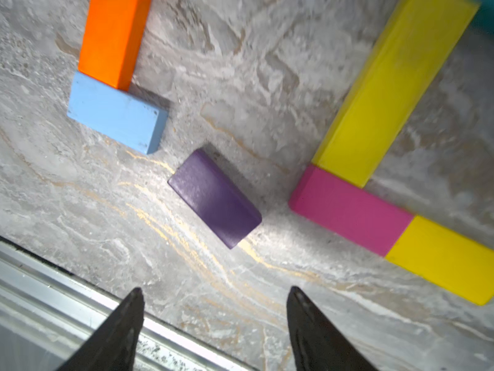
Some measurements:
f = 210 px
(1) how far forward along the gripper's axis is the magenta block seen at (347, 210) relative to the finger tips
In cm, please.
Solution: 3.9
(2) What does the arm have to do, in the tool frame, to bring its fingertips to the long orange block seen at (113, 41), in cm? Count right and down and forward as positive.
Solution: -6.4, -10.2, 8.2
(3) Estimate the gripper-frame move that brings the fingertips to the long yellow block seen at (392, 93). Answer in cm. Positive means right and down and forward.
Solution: 8.8, -7.8, 5.2
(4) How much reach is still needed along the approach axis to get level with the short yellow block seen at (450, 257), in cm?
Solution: 2.6
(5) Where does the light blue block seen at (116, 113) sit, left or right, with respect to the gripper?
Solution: left
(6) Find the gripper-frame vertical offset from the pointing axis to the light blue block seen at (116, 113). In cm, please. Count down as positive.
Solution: -6.5
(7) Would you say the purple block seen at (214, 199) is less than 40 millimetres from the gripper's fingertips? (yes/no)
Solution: no
